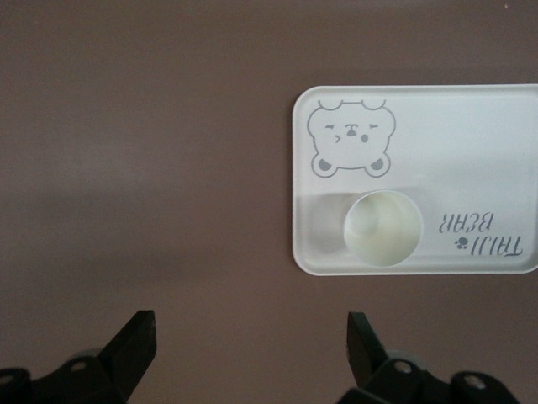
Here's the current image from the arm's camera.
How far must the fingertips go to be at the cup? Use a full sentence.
From the end effector fingertips to the cup it is 27.4 centimeters.
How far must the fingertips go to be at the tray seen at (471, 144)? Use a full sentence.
From the end effector fingertips to the tray it is 35.6 centimeters.
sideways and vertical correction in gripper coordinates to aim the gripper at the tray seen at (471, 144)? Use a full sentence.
In the tool frame, pointing the fingers straight at the tray seen at (471, 144) calls for a shift of 24.6 centimeters right and 11.5 centimeters up.
